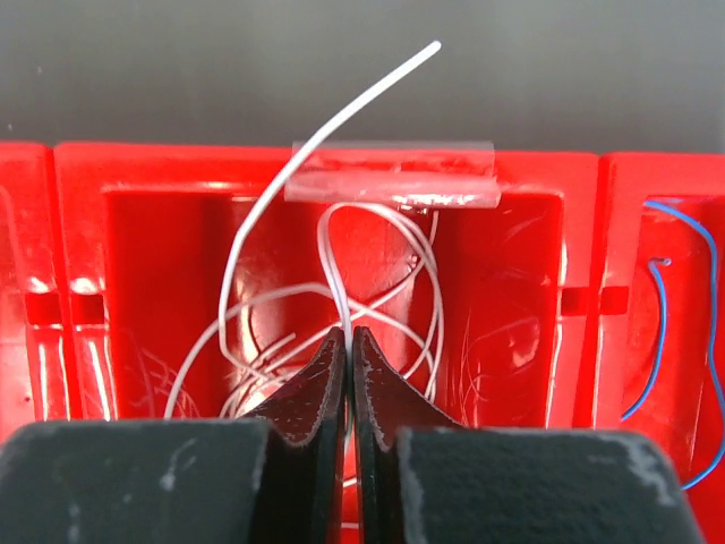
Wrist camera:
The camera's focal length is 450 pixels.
**For this image, determine the depth of the point at (300, 348). Round it. Spell it out.**
seven inches

**From the camera's point of view, is the point at (235, 223) more than 3 inches away?**
yes

**What distance separates the point at (698, 419) from the camera? Round it. Spell it out.**
eight inches

**What is the depth value of the point at (702, 263)? Round it. Spell it out.**
eight inches

**Tell me the distance from the viewpoint to the point at (529, 382). Round it. Spell it out.**
five inches

